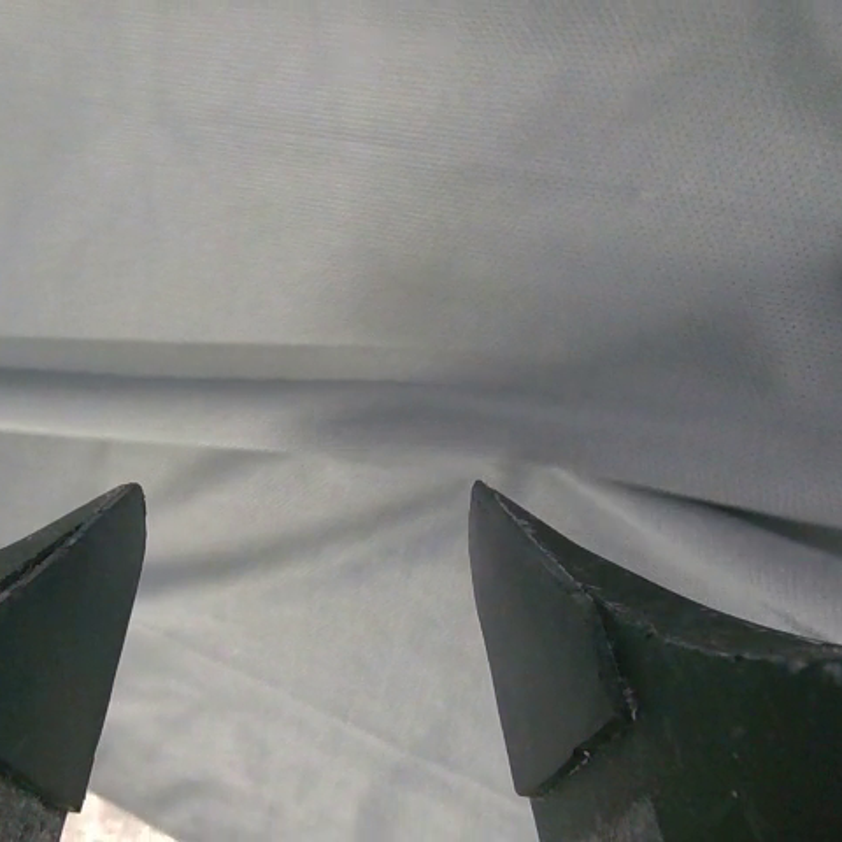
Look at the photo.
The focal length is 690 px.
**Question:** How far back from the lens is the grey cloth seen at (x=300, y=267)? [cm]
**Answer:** 18.3

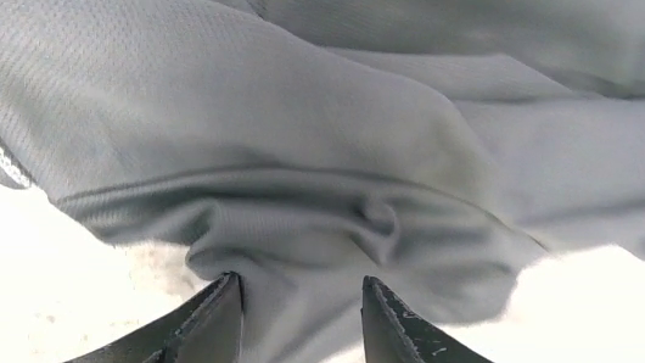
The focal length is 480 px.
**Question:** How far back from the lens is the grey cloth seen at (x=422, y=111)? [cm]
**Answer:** 14.2

